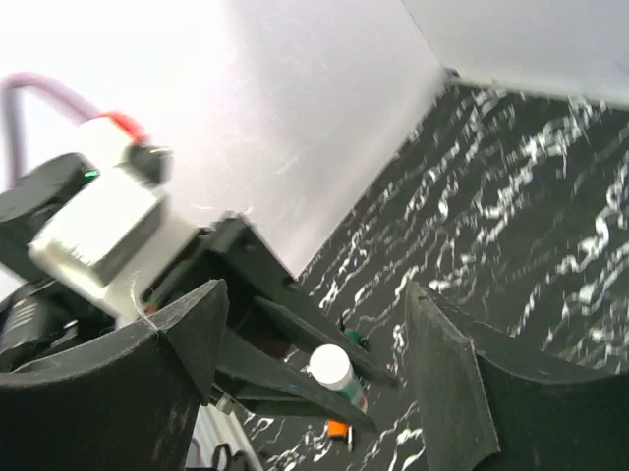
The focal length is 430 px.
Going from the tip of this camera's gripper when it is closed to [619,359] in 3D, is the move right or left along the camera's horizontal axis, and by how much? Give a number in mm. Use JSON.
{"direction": "right", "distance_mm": 306}

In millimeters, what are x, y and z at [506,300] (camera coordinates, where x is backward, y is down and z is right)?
(-514, 81, 238)

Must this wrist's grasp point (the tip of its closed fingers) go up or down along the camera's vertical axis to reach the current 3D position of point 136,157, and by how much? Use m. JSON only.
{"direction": "up", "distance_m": 0.052}

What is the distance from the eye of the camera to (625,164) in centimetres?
50.1

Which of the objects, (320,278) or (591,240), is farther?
(320,278)

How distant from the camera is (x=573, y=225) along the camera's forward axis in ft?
1.660

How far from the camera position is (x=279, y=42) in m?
0.665

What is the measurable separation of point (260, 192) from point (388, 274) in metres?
0.262

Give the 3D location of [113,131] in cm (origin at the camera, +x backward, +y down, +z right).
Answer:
(-18.2, -4.3, -8.4)

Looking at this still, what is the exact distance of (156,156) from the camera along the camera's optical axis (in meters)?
0.182

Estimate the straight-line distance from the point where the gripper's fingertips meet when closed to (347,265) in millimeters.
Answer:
580

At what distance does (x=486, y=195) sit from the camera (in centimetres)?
61.1

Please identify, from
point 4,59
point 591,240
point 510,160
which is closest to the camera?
point 591,240

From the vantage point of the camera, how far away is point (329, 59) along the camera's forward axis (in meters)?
0.714

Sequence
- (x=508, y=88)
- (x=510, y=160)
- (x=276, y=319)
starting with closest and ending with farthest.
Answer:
(x=276, y=319), (x=510, y=160), (x=508, y=88)

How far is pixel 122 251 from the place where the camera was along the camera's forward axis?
178 millimetres

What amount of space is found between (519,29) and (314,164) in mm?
386

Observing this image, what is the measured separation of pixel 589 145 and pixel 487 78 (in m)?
0.250

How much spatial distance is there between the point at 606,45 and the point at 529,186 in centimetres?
19.9

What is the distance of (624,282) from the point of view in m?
0.439

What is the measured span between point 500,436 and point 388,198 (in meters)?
0.690

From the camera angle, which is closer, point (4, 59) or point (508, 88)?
point (4, 59)

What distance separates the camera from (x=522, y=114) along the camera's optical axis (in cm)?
64.4

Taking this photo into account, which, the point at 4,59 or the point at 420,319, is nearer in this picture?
the point at 420,319

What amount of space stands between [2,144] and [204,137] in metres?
0.253

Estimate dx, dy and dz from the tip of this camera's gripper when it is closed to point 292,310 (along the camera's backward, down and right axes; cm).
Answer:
(-7.7, 2.1, -1.1)

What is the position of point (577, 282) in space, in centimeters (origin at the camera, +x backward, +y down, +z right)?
(-47.0, 5.3, 30.1)
